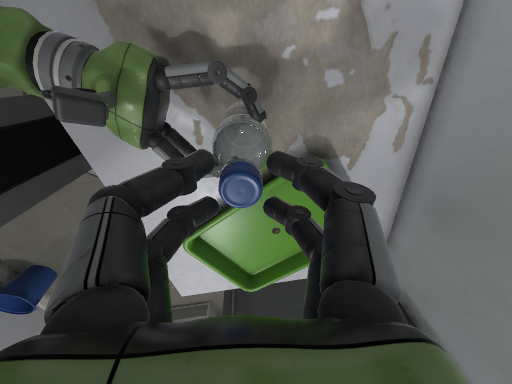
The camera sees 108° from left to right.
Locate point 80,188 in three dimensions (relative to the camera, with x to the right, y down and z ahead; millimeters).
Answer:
(-1112, -22, 1188)

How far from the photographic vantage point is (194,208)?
128mm

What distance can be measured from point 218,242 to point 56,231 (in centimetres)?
164.1

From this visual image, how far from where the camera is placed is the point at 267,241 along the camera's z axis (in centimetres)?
46.4

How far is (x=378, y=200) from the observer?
1.369 feet

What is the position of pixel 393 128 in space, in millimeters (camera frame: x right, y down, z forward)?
(243, -112, 332)

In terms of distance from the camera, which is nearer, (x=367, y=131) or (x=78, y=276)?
(x=78, y=276)

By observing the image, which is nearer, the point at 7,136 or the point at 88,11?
the point at 88,11

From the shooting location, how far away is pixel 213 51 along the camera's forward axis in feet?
0.851

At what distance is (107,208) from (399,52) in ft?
1.286

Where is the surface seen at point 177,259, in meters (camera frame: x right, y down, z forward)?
(-0.203, 0.174, 0.484)

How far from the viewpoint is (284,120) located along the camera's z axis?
0.314m

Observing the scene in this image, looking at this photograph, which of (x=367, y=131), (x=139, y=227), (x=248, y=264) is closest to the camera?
(x=139, y=227)

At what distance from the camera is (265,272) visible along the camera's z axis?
518mm

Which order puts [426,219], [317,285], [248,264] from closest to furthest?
[317,285] < [426,219] < [248,264]

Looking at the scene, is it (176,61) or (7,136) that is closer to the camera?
(176,61)

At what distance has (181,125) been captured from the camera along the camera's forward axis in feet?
1.013

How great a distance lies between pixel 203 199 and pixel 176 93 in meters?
0.228

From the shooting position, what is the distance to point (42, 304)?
1699 mm

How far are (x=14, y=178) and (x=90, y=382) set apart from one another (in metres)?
0.803

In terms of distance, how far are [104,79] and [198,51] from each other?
0.151m

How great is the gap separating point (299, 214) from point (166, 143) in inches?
6.27

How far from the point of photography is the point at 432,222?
34.8 centimetres
